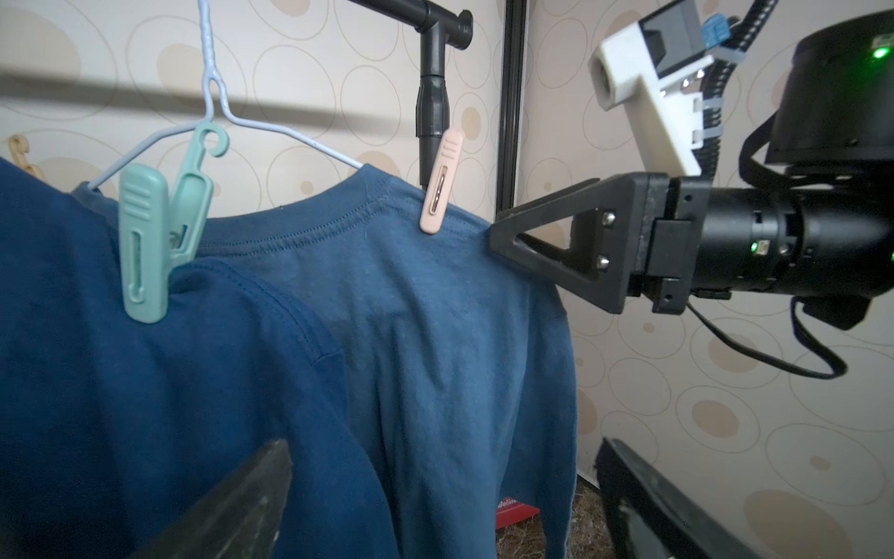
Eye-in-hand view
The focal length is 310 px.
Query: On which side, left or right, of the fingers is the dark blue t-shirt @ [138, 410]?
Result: left
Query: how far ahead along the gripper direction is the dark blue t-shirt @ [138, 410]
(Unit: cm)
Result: around 2.3 cm
